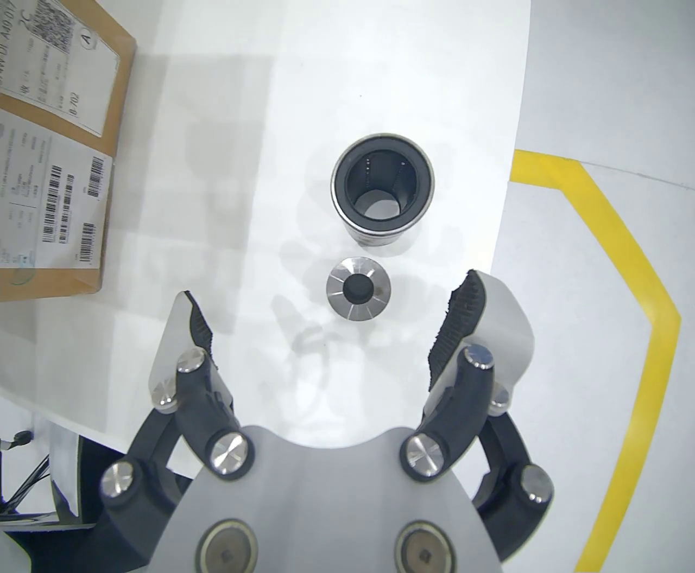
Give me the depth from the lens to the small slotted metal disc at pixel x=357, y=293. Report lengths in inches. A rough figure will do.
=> 6 inches
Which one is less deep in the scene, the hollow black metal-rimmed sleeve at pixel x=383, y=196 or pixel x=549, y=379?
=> the hollow black metal-rimmed sleeve at pixel x=383, y=196
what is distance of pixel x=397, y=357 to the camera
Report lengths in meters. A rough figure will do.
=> 0.19 meters
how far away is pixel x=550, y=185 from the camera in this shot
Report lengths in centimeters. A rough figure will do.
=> 68 centimeters
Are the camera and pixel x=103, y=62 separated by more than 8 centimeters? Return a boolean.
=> true
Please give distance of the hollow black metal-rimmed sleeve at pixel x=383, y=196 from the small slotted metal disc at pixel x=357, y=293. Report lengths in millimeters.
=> 86 millimeters
